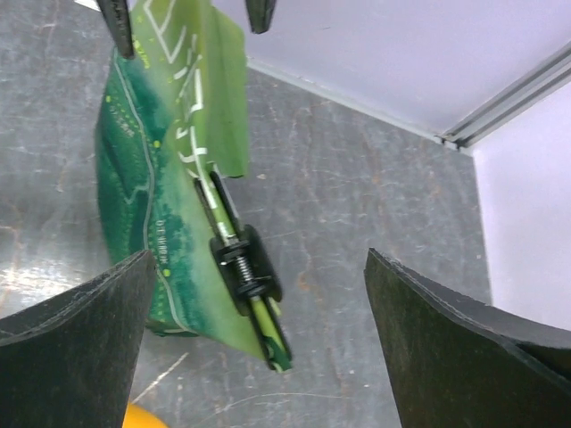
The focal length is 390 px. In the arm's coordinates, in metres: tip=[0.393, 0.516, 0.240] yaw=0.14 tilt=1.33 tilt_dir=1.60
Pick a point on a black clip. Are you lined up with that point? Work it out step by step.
Black clip: pixel (247, 264)
Going straight down, the gripper lands at: (232, 279)
Error right in the image ~ 0.005 m
Error up in the image ~ 0.006 m
Image right, in the arm's axes = (cos(yaw), sin(yaw)) = (cos(0.14), sin(0.14)) = (0.990, 0.140)
Image up, in the arm's axes = (-sin(yaw), cos(yaw)) = (-0.140, 0.990)
Move = error right * image right + error up * image up = 0.005 * (0.990, 0.140) + 0.006 * (-0.140, 0.990) = (0.004, 0.007) m
New position = tip + move = (0.393, 0.516) + (0.004, 0.007) = (0.397, 0.523) m
Length of the move = sqrt(0.004**2 + 0.007**2) = 0.008 m
Lined up (within 0.02 m)? 0.008 < 0.02, so yes
